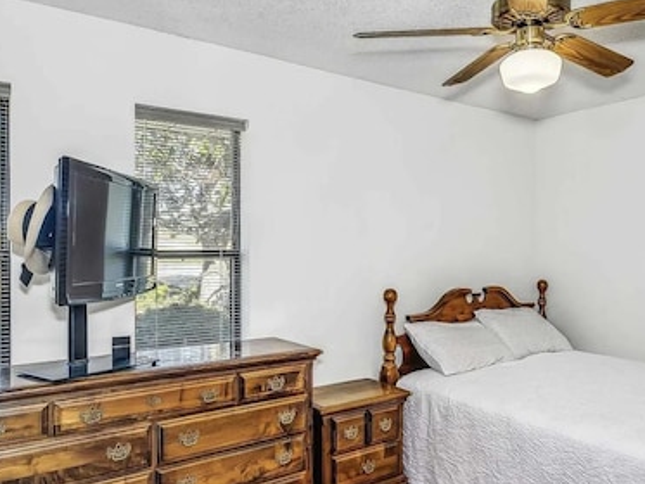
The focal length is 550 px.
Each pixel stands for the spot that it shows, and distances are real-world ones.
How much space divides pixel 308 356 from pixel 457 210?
1820 mm

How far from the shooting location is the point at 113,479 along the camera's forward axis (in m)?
2.12

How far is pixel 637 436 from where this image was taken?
209 centimetres

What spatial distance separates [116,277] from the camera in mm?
2403

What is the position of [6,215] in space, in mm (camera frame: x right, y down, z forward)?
(-1337, -106, 2498)

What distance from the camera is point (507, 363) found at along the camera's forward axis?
10.9ft

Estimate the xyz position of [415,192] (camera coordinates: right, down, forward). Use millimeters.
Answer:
(633, -327, 3665)

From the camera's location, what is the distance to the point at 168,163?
116 inches

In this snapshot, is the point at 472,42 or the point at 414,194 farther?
the point at 414,194

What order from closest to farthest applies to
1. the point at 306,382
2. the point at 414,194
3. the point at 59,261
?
the point at 59,261 < the point at 306,382 < the point at 414,194

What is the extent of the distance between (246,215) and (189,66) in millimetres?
789

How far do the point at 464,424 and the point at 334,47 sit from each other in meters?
2.07

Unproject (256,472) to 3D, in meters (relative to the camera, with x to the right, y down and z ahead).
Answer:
(-0.29, 1.04, 2.43)

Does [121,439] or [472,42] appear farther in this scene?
[472,42]

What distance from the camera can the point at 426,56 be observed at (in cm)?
300

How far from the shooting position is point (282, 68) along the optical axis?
317 cm

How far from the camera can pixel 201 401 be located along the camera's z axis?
232 centimetres

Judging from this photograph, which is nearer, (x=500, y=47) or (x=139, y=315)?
(x=500, y=47)

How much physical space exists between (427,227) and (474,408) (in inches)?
55.0

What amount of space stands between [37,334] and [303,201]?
1.47 m

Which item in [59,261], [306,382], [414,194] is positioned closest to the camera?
[59,261]

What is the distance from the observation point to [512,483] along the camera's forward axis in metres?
2.43

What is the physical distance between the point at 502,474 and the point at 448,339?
0.96m
